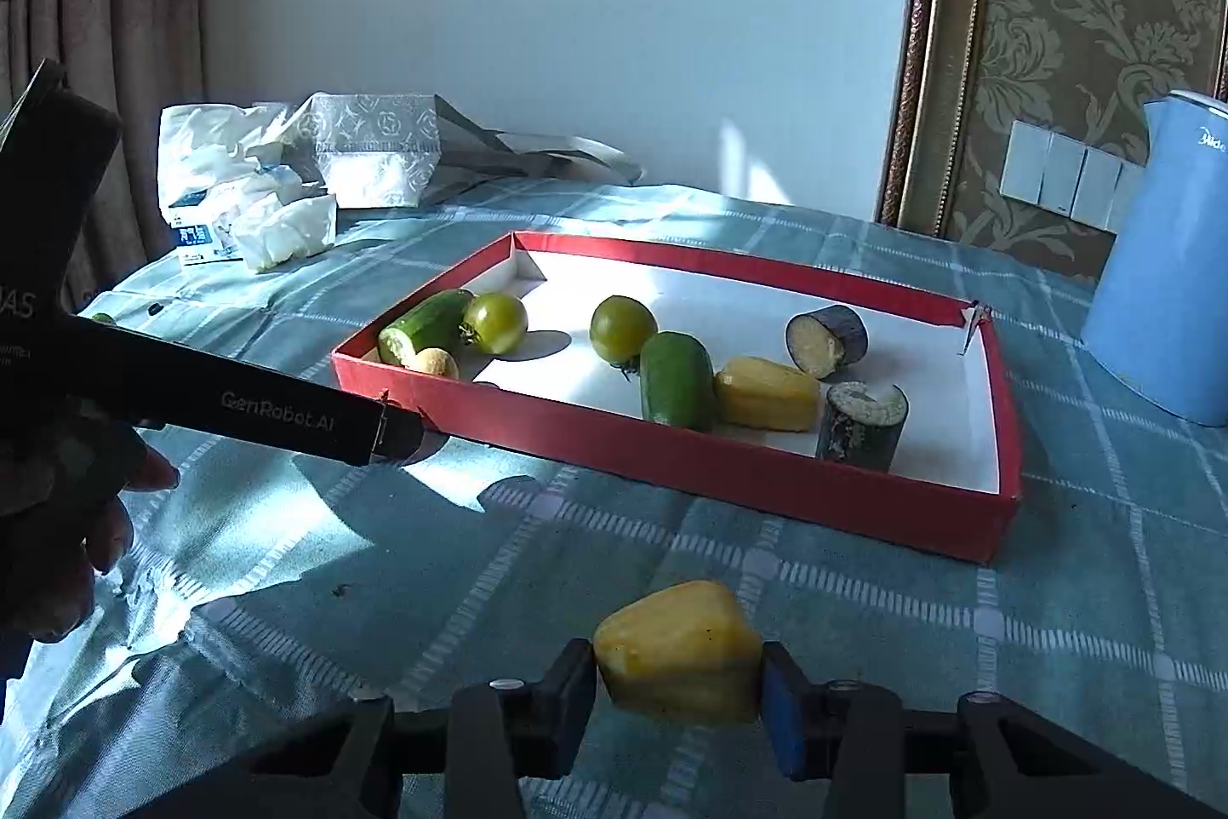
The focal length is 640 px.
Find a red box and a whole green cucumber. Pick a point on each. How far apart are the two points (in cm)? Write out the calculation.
Red box: at (967, 398), depth ≈ 32.3 cm
Whole green cucumber: at (673, 363), depth ≈ 27.1 cm
Gap in the image plane ≈ 16.2 cm
Depth gap = 32.3 − 27.1 = 5.2 cm
Straight-line distance = √(gap in the image plane² + depth gap²) = √(16.2² + 5.2²) = 17.0 cm
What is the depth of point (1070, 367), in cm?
38.3
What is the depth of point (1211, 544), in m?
0.251
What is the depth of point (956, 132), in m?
0.542
